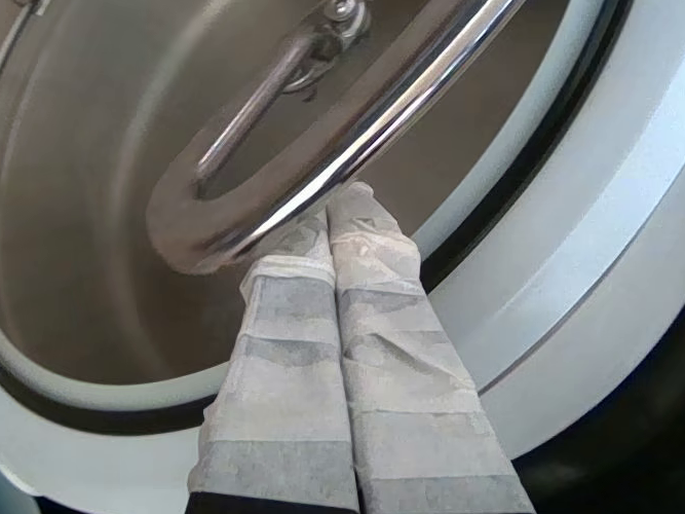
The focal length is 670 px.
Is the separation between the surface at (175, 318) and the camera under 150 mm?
no
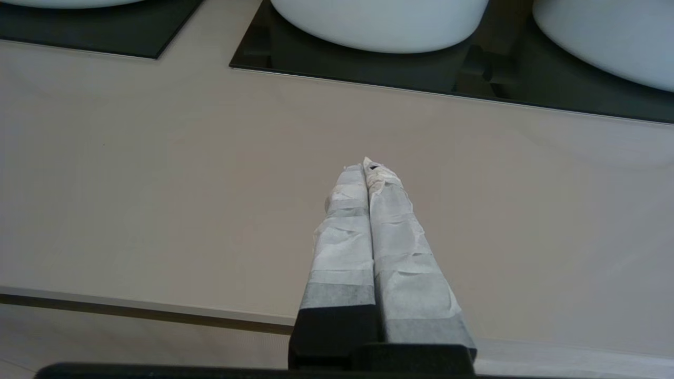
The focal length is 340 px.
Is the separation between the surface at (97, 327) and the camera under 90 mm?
no
